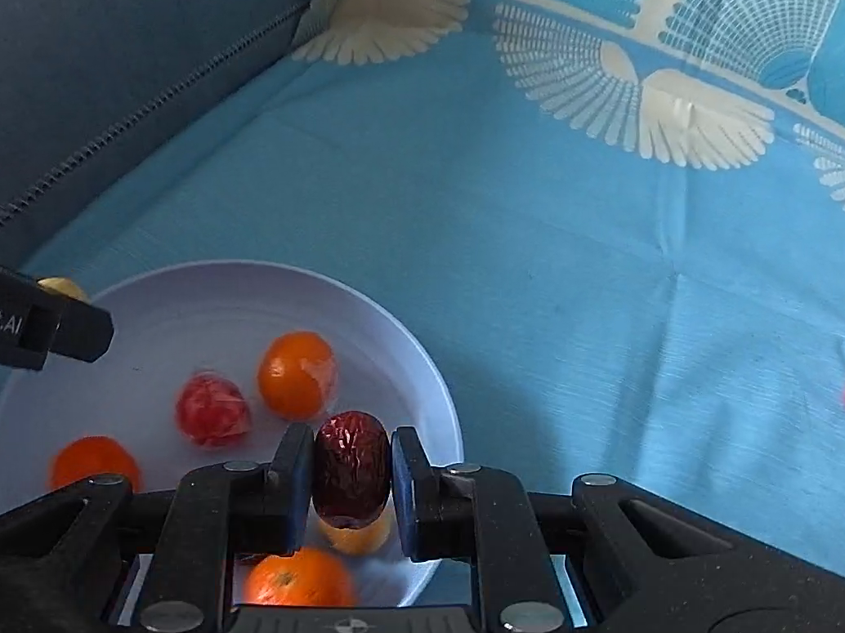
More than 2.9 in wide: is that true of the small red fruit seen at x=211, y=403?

no

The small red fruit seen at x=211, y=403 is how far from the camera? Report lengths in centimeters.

The depth is 24 cm.

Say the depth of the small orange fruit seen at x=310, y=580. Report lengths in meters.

Approximately 0.19 m.

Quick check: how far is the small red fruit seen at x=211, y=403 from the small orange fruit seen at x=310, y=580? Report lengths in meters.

Close to 0.09 m.

